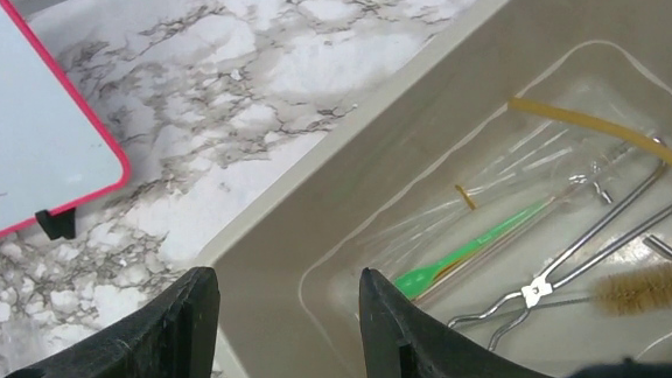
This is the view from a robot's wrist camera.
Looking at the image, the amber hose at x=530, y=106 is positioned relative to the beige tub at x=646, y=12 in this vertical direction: down.
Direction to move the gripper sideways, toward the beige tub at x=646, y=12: right.
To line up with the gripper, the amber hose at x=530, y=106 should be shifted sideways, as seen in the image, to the left.
